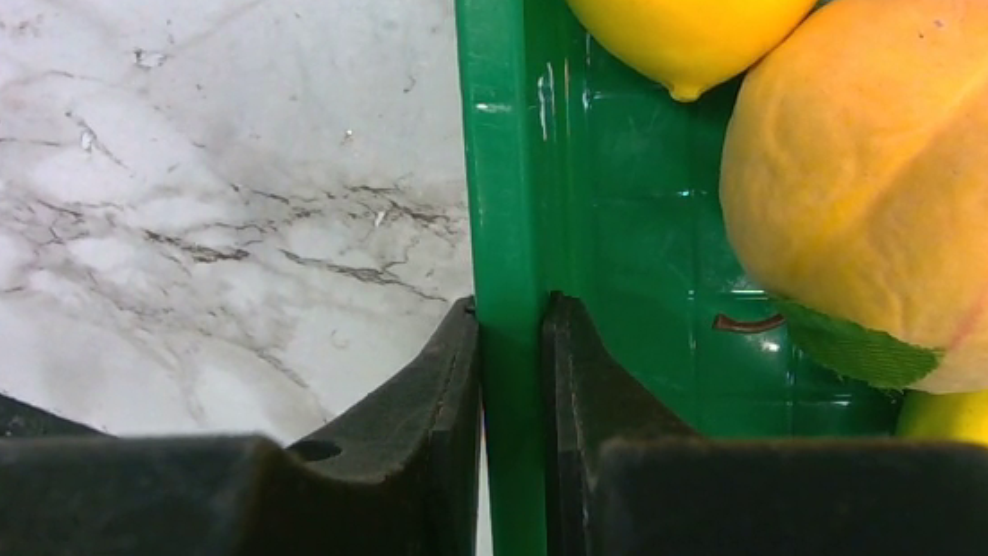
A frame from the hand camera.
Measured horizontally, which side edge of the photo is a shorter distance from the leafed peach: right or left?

Right.

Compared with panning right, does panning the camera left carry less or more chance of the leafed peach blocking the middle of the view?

Less.

